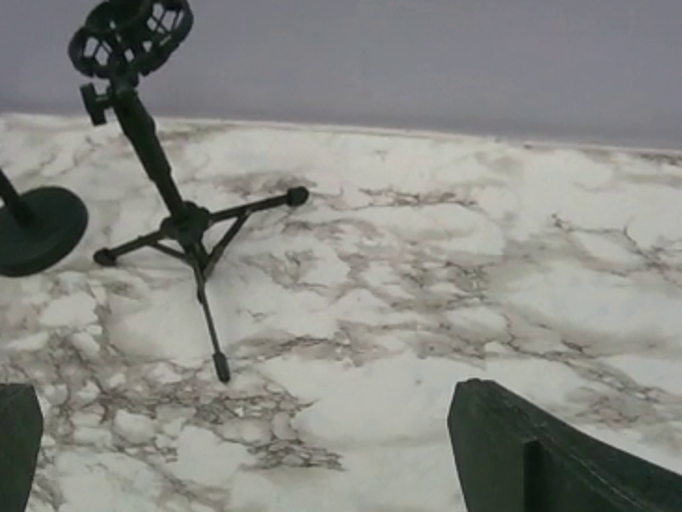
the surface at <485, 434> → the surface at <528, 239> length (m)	0.473
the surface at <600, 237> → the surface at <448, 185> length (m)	0.133
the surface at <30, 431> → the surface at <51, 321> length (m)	0.519
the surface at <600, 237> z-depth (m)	0.574
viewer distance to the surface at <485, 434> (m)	0.129
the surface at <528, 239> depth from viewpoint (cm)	58.5
